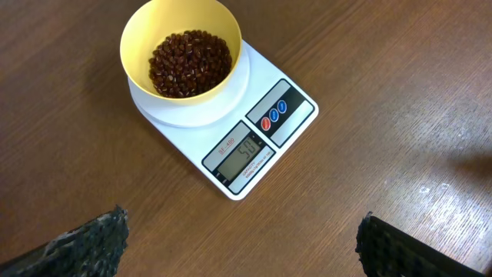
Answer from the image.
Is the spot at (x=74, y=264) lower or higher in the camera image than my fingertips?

Lower.

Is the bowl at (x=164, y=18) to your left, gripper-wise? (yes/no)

Yes.

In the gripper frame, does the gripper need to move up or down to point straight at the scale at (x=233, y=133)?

Down.

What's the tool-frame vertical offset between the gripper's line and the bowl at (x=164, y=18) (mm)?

72 mm up.

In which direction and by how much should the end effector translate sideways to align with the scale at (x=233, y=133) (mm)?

15 mm left.

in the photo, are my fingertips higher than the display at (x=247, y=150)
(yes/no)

No.

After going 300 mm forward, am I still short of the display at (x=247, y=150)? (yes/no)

No.

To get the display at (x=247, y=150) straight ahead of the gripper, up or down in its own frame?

Down.

